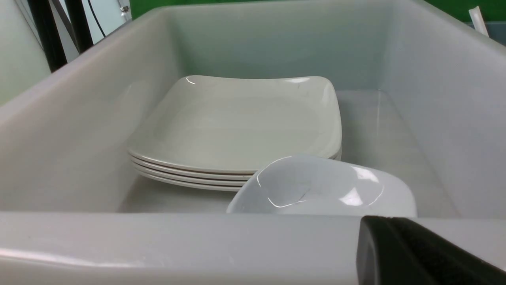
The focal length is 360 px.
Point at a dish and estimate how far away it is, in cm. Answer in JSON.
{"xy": [324, 186], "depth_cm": 29.3}
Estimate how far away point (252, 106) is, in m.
0.498
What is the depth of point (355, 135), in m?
0.467
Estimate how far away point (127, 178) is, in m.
0.394
